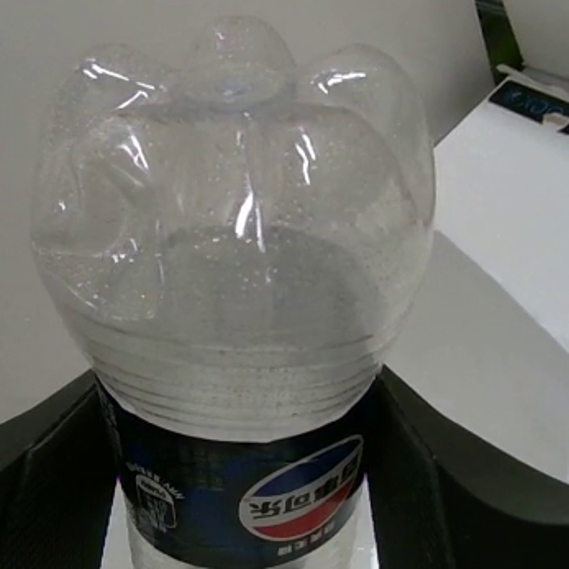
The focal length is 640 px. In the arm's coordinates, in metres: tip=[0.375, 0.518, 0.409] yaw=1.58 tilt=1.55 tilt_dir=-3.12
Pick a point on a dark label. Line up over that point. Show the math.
Dark label: pixel (236, 464)
Where the gripper would land: (245, 373)
Gap right in the image: about 0.011 m
Gap up in the image: about -0.032 m
Image right, in the arm's axes = (cos(yaw), sin(yaw)) = (cos(1.58), sin(1.58)) = (-0.009, 1.000)
Image up, in the arm's axes = (-sin(yaw), cos(yaw)) = (-1.000, -0.009)
Move = gap right * image right + gap up * image up = 0.011 * (-0.009, 1.000) + (-0.032) * (-1.000, -0.009) = (0.032, 0.011) m
Goal = tip + move = (0.375, 0.518) + (0.032, 0.011) = (0.407, 0.529) m
Length of the move = sqrt(0.032^2 + 0.011^2) = 0.034 m
Lined up before the move (within 0.02 m)? 0.034 >= 0.02, so no
